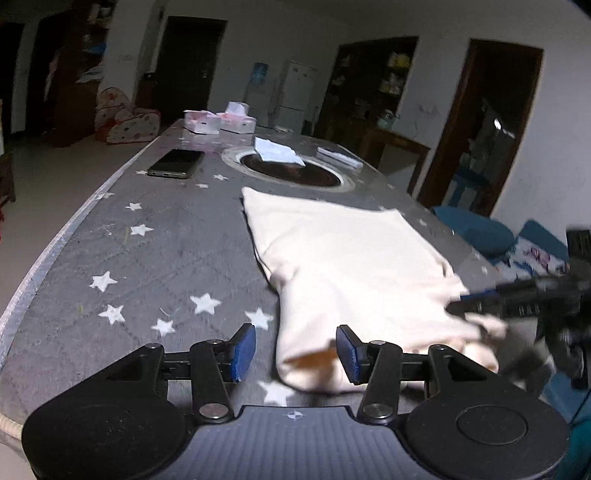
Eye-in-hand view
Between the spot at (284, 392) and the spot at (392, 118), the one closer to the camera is the spot at (284, 392).
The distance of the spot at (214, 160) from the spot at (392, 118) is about two hundred seventy-eight centimetres.
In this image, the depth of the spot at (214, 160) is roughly fifty-seven centimetres.
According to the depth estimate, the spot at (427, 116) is two hundred fifty centimetres from the camera.
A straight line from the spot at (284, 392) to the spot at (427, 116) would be three hundred six centimetres long.
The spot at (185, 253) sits twenty-seven centimetres from the camera.
